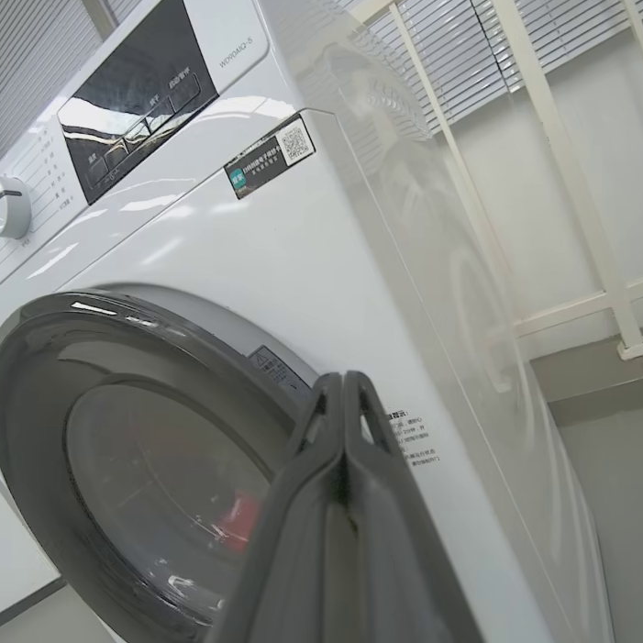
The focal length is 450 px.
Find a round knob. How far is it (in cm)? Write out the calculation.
Pixel: (7, 205)
Edge pixels: (5, 176), (5, 238)
Size in pixels = 238 - 176 = 62 px
Real size ≈ 5.1 cm
Distance from the camera = focal length * real size / size in pixels = 450 * 5.1 / 62 = 37.0 cm
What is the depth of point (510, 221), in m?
1.075
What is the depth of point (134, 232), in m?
0.330
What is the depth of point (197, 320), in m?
0.296
